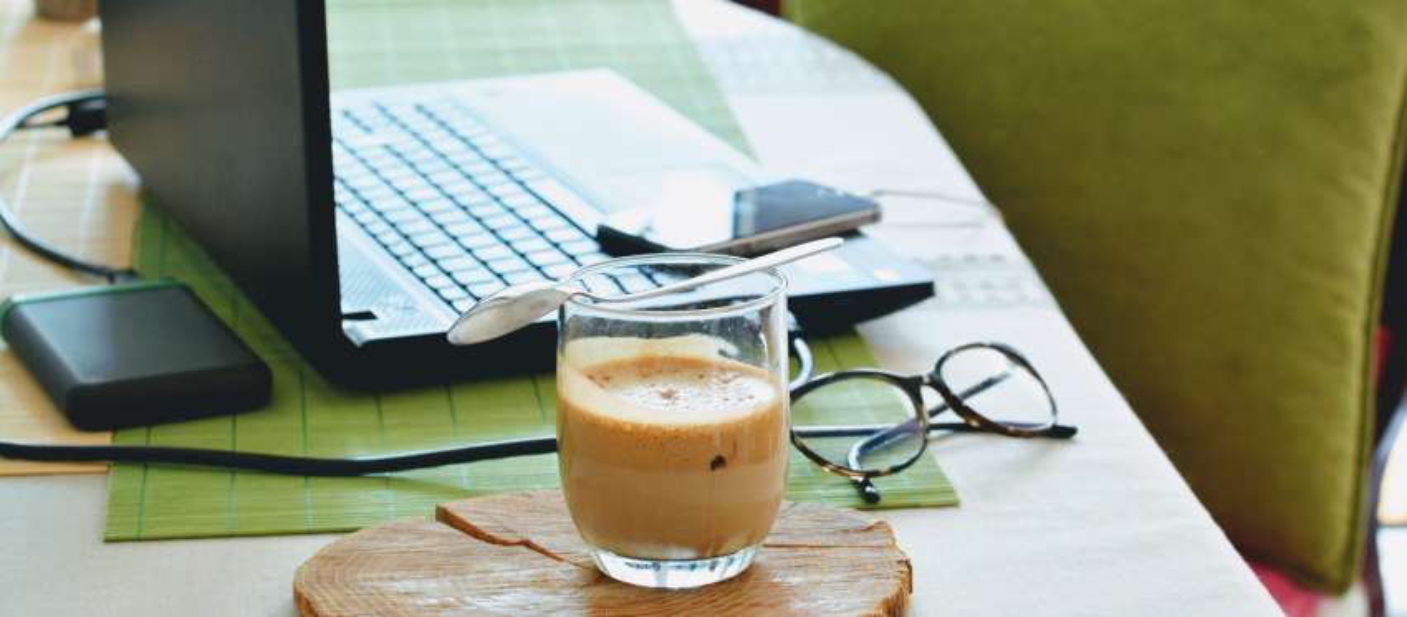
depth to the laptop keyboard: 112 centimetres
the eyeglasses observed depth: 99 centimetres
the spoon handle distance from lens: 82 centimetres
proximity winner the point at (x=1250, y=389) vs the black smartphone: the black smartphone
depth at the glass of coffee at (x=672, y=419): 80 centimetres
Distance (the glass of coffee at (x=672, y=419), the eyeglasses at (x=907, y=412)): 21 centimetres
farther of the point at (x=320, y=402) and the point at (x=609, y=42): the point at (x=609, y=42)
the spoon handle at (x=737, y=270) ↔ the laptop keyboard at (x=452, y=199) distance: 32 centimetres
